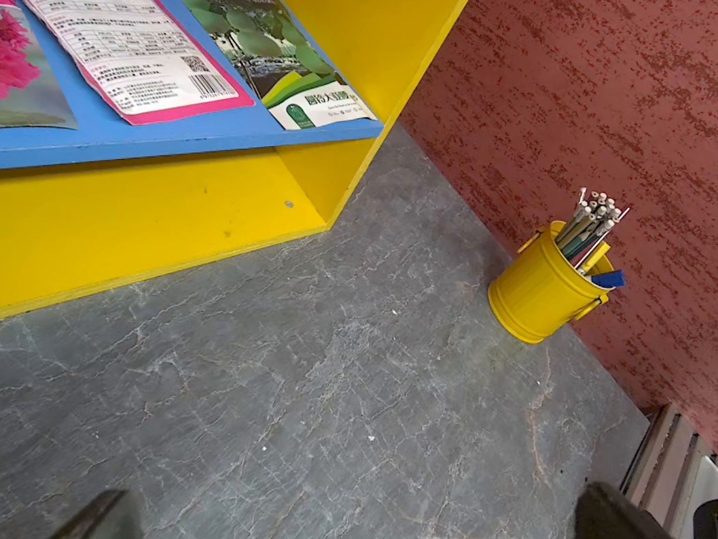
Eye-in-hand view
Please identify which of the yellow pencil cup at (541, 289) and pixel (35, 300) is nearest the camera. Reply in plain English.
Between the yellow pencil cup at (541, 289) and pixel (35, 300), the lens is nearest to pixel (35, 300).
650mm — is pixel (135, 371) closer than that to the camera? Return a boolean.
true
How much larger is the depth of pixel (501, 224) than that of pixel (412, 410) in millimeters? Reply in plain English.
Pixel (501, 224) sits deeper in the scene than pixel (412, 410), by 318mm.
